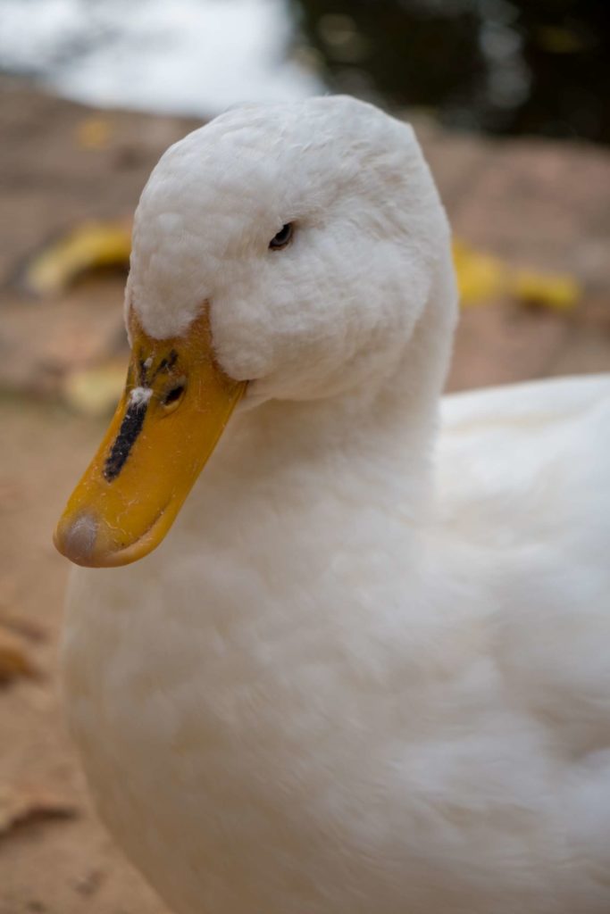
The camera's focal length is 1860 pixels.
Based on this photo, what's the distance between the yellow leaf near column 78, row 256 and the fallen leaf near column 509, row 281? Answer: 16.9 cm.
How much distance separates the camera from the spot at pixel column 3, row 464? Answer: 62.8 cm.
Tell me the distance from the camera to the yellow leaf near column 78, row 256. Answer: 72.7 cm.
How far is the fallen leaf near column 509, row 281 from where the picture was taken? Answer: 72.8 cm.
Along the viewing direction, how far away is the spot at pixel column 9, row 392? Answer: 66.3 cm.
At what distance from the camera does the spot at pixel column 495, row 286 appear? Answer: 72.6 cm.
